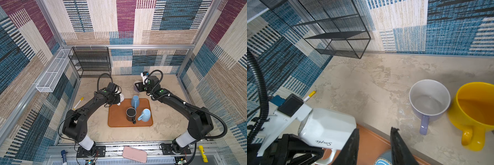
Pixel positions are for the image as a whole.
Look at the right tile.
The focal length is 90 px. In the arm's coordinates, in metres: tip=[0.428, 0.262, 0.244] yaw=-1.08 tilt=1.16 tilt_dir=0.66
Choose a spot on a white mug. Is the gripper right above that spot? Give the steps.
White mug: pixel (329, 125)
Spot straight below the gripper: (403, 150)
Offset right in the picture: about -0.130 m
Offset up in the picture: about 0.037 m
Picture right, in the arm's axes = (cos(yaw), sin(yaw)) = (cos(-1.08), sin(-1.08)) = (0.471, -0.882)
Picture up, in the arm's axes = (-sin(yaw), cos(yaw)) = (0.882, 0.471)
Move = offset right * picture right + offset up * picture up = -0.130 * (0.471, -0.882) + 0.037 * (0.882, 0.471) = (-0.029, 0.132) m
New position = tip + move = (0.428, 0.262) + (-0.029, 0.132) = (0.399, 0.394) m
Distance to move = sqrt((-0.029)^2 + 0.132^2) = 0.135 m
Lined up (within 0.02 m)? 0.135 >= 0.02, so no
